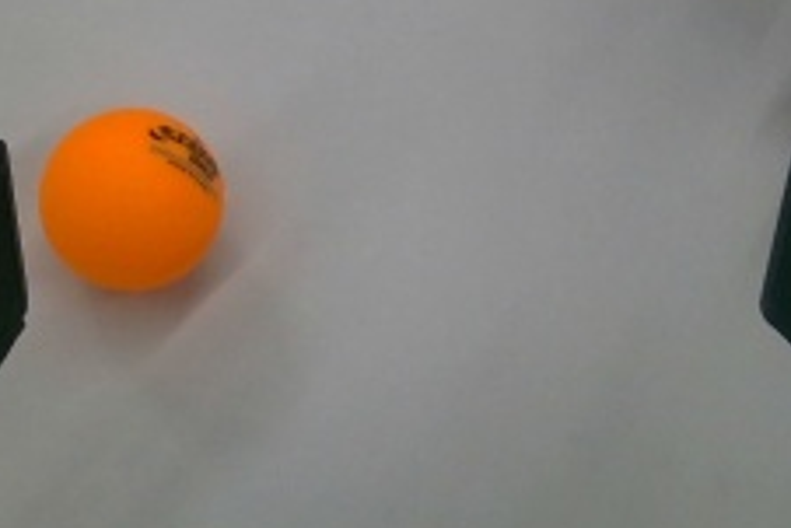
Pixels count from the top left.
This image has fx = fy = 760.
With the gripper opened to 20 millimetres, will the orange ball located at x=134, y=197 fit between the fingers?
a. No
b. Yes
a. No
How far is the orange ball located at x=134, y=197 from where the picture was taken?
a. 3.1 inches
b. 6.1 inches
b. 6.1 inches
